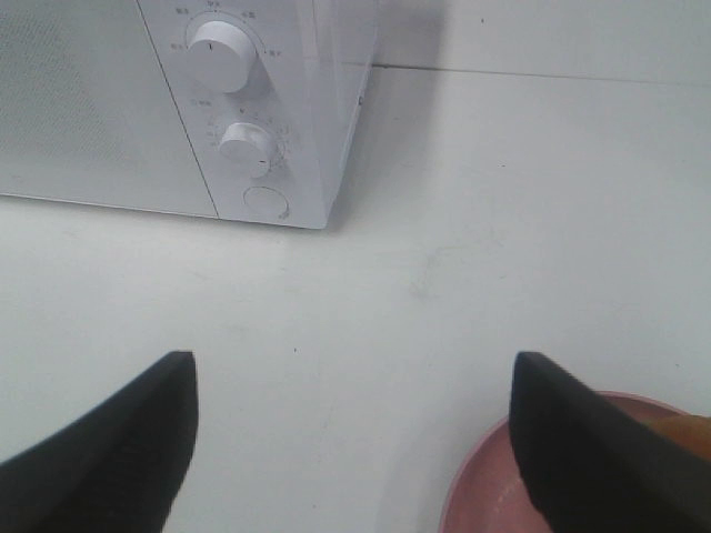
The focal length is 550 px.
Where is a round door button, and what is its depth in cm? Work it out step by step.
Location: (220, 50)
Opposite edges: (206, 86), (235, 27)
Size in the image = √((235 − 206)² + (86 − 27)²) = 66 px
Actual size ≈ 3.8 cm
Depth = focal length × actual size / size in the image = 550 × 3.8 / 66 = 31.7 cm
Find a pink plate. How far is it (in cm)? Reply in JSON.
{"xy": [487, 500], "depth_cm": 33.2}
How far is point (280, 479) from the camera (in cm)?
35.2
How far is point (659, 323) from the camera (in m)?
0.406
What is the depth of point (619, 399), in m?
0.354
